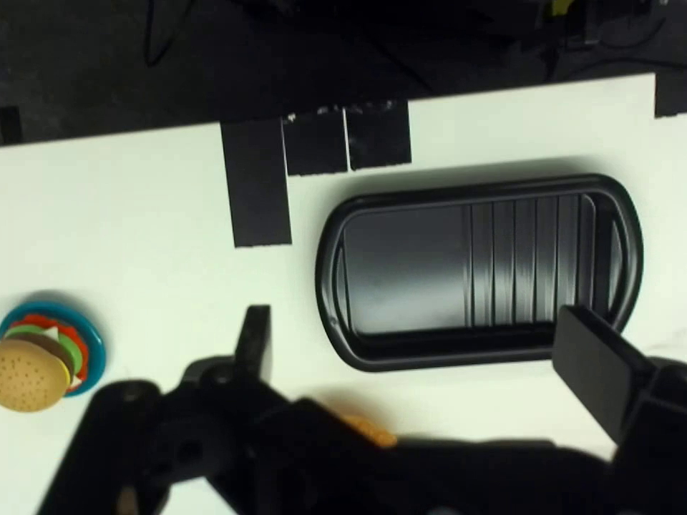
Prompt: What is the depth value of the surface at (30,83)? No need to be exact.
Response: I'd estimate 126 centimeters.

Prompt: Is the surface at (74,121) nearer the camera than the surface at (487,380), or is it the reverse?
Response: It looks like the surface at (487,380) is nearer.

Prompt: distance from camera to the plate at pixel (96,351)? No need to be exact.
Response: Close to 47 centimeters.

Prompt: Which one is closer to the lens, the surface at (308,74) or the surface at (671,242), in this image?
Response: The nearer one is the surface at (671,242).

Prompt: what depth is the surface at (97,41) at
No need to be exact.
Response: It's 124 centimeters away.

